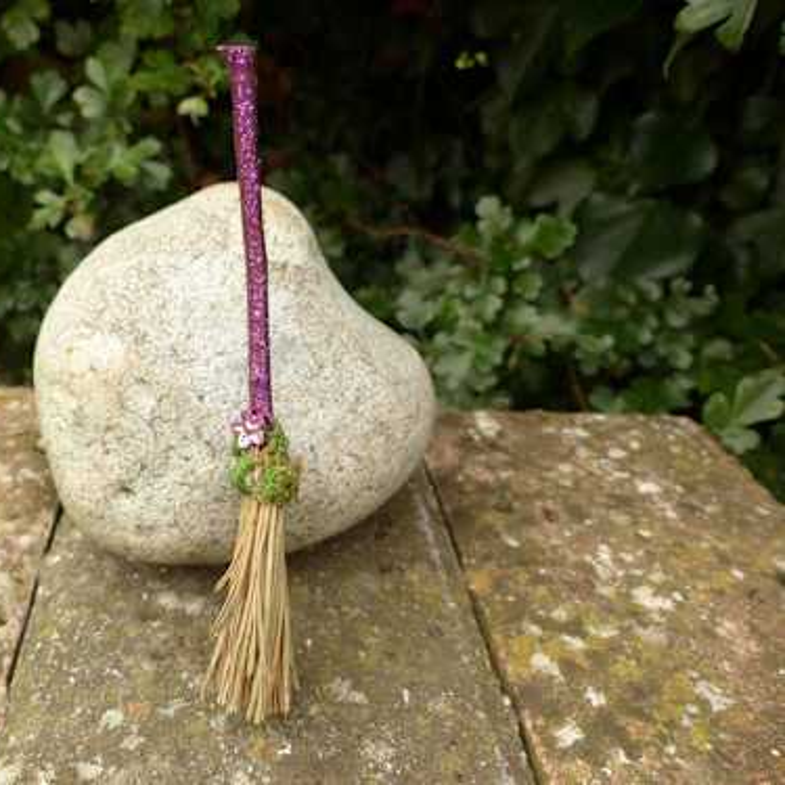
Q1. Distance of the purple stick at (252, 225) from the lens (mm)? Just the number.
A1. 297

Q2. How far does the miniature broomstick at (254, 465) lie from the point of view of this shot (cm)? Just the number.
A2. 29.9

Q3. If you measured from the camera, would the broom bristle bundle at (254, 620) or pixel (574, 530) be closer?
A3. broom bristle bundle at (254, 620)

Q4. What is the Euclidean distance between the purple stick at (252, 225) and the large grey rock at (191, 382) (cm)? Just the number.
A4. 4.3

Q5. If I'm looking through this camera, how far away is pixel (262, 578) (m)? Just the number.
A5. 0.297

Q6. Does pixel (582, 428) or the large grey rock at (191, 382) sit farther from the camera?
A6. pixel (582, 428)

